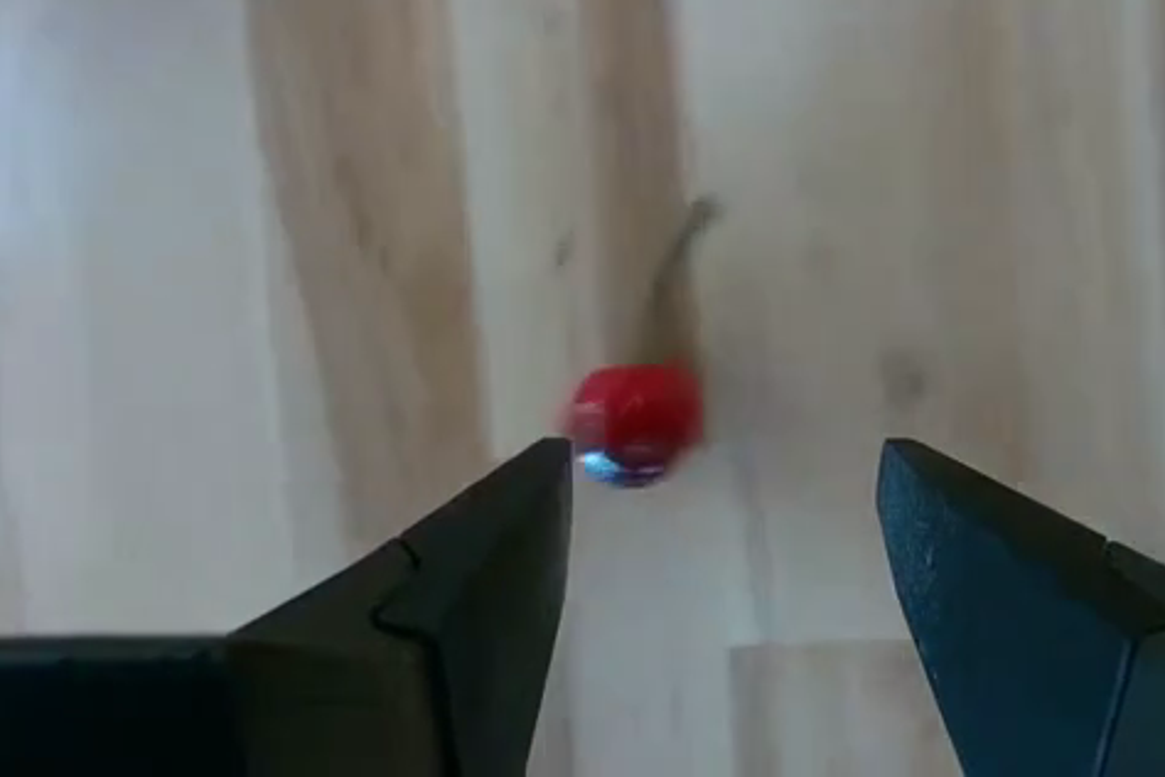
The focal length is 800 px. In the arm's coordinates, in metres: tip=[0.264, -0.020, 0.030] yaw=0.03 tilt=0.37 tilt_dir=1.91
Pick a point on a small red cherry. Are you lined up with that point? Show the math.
Small red cherry: at (632, 414)
Spot straight below the gripper: (751, 441)
Error right in the picture ≈ -0.022 m
Error up in the picture ≈ 0.006 m
Picture right, in the arm's axes = (cos(yaw), sin(yaw)) = (cos(0.03), sin(0.03)) = (1.000, 0.030)
Picture up, in the arm's axes = (-sin(yaw), cos(yaw)) = (-0.030, 1.000)
Move = error right × picture right + error up × picture up = -0.022 × (1.000, 0.030) + 0.006 × (-0.030, 1.000) = (-0.022, 0.005) m
Goal = tip + move = (0.264, -0.020) + (-0.022, 0.005) = (0.242, -0.015) m
Distance to move = √((-0.022)² + 0.005²) = 0.023 m
Lined up (within 0.02 m)? 0.023 ≥ 0.02, so no
